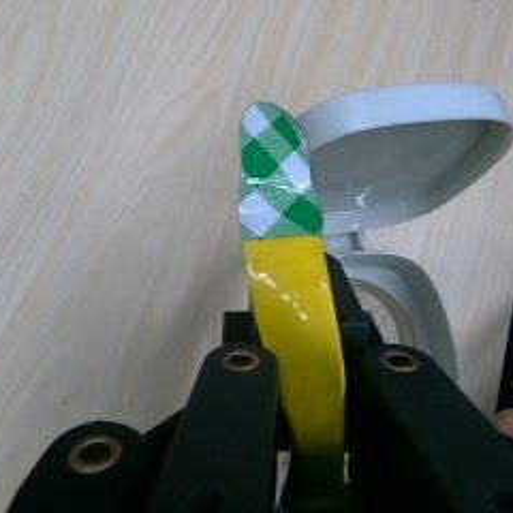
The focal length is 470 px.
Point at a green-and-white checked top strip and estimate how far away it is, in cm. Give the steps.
Pixel: (278, 208)
Endpoints: (242, 171), (308, 171)
Size in the image = 308 - 242 = 66 px
Physical size ≈ 1.3 cm
Depth = focal length · physical size / size in the image = 470 · 1.3 / 66 = 9.3 cm
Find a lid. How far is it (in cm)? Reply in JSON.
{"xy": [405, 142], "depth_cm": 14.4}
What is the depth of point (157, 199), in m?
0.29
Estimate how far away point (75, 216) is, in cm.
28.2
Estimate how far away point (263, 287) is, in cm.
8.6
